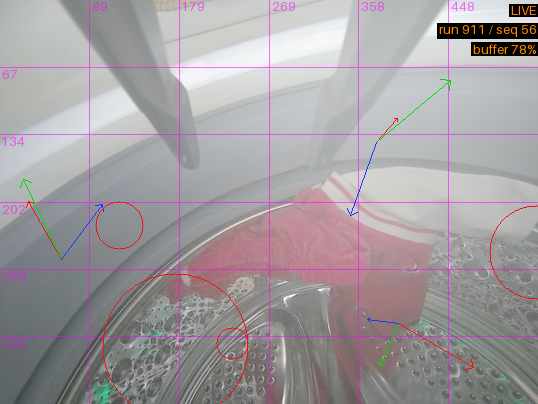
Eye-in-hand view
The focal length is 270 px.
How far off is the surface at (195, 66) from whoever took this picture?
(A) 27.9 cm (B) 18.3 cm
B

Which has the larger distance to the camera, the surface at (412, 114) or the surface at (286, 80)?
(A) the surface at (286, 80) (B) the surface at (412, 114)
A

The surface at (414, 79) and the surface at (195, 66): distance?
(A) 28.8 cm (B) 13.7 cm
B

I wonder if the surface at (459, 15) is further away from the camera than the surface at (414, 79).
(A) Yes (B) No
A

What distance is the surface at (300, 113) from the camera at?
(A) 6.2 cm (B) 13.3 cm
B

